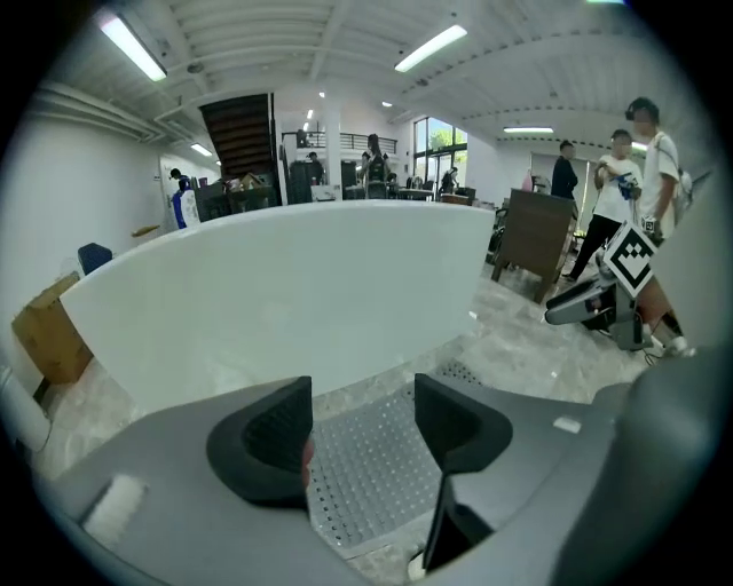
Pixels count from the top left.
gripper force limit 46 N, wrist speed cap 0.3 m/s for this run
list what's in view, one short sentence A big white panel, gripper jaws, a cardboard box, a brown cabinet, a black-and-white marker, several people, stairs and ceiling lights.
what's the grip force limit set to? The grip force limit is 46 N.
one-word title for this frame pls Workspace
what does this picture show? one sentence A fisheye view past a gripper's dark jaws toward a large white surface in a bright, high-ceilinged indoor space with people in the background.
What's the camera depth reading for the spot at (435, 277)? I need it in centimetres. 51.3 cm
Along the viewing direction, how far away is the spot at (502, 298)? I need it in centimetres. 108.1 cm
